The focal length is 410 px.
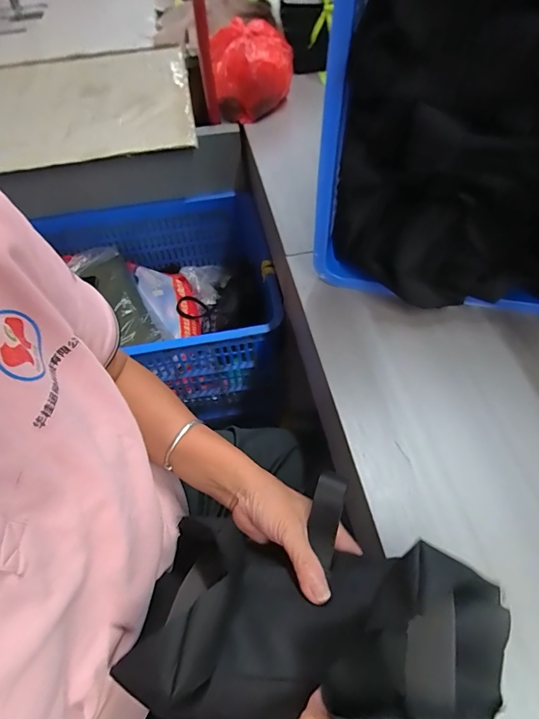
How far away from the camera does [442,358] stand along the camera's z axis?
0.51 metres

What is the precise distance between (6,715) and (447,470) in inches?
15.89

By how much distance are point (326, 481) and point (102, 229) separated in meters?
0.83

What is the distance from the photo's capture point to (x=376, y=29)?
1.114 feet

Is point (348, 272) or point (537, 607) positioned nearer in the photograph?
point (537, 607)

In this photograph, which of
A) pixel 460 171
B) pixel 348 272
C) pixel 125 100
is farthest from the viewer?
pixel 125 100

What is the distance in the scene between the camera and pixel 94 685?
305 mm

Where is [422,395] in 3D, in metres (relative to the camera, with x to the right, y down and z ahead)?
(0.183, 0.043, 0.486)

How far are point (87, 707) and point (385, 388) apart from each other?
0.41m

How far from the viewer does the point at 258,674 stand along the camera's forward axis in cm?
29.4

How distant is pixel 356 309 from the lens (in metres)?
0.56

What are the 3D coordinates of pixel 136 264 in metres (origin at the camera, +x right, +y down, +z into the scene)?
(-0.327, -0.234, 1.001)

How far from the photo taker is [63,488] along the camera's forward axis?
27.2cm

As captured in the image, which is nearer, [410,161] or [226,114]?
[410,161]

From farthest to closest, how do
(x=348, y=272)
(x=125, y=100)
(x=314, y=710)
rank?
(x=125, y=100) → (x=348, y=272) → (x=314, y=710)

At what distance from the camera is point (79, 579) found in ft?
0.92

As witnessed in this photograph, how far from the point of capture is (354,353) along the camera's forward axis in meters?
0.53

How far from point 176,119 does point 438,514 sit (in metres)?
0.83

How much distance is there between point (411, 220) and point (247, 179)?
481mm

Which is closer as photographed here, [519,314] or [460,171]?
[460,171]

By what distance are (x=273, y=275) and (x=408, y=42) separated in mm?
455

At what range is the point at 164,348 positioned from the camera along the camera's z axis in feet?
2.34

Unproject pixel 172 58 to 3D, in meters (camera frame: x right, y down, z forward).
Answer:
(-0.233, -0.725, 0.976)
